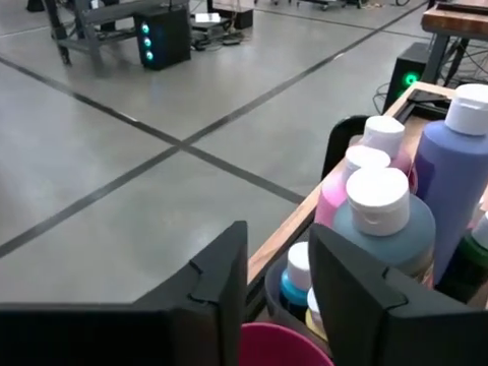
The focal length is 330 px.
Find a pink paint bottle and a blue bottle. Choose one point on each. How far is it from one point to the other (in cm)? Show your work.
Pink paint bottle: pixel (383, 133), depth ≈ 23.0 cm
Blue bottle: pixel (461, 150), depth ≈ 20.5 cm
Offset across the image ≈ 4.1 cm
Depth offset = 23.0 - 20.5 = 2.5 cm
Total distance = √(offset across the image² + depth offset²) = √(4.1² + 2.5²) = 4.8 cm
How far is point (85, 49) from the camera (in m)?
3.00
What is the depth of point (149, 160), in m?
1.97
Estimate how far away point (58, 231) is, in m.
1.51
